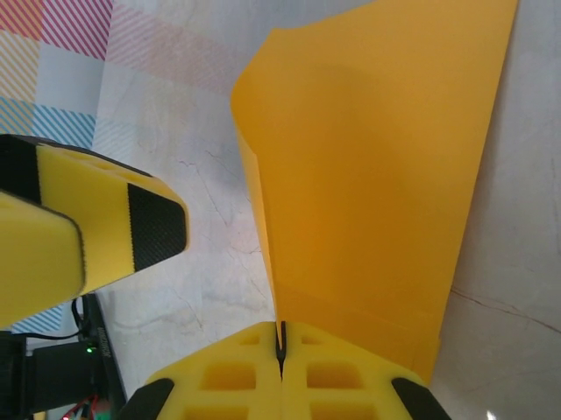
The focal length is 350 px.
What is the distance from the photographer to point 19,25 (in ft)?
1.459

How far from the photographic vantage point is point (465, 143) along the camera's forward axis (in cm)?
9.3

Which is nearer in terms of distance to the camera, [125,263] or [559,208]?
[559,208]

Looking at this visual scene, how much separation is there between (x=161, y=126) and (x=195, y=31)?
0.081 metres

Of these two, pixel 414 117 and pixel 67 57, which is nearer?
pixel 414 117

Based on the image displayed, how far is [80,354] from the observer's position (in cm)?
35.9

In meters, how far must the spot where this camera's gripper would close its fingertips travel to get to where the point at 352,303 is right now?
0.035

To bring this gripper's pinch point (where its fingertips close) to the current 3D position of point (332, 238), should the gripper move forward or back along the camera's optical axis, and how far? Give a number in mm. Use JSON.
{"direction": "forward", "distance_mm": 34}

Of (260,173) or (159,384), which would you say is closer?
(159,384)

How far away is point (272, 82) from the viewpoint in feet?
0.527

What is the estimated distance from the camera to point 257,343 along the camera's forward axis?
78 millimetres

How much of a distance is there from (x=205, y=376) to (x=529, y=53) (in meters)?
0.105

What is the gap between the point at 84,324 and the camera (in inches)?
16.43

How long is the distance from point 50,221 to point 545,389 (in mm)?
111

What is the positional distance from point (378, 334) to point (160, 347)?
0.202 m

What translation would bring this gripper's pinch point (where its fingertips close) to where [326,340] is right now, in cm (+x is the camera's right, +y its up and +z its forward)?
(1.0, 0.6, -1.6)

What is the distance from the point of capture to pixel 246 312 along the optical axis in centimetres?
17.2

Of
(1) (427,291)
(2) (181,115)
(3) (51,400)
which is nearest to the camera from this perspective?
(1) (427,291)

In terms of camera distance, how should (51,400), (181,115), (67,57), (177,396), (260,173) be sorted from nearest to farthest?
(177,396)
(260,173)
(181,115)
(51,400)
(67,57)

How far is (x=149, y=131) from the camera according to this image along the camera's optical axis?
30.9 centimetres

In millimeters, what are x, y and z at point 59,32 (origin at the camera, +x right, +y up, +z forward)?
(-297, 244, 466)

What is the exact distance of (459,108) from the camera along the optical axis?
0.310ft

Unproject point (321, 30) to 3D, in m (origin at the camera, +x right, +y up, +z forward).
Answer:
(0.018, 0.073, 0.137)

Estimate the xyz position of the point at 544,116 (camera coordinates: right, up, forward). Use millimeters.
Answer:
(63, 22, 80)

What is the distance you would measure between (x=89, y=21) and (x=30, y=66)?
0.102 metres

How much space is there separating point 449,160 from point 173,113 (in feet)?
0.729

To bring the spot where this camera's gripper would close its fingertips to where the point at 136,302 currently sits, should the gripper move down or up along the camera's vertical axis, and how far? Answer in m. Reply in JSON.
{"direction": "down", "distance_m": 0.048}
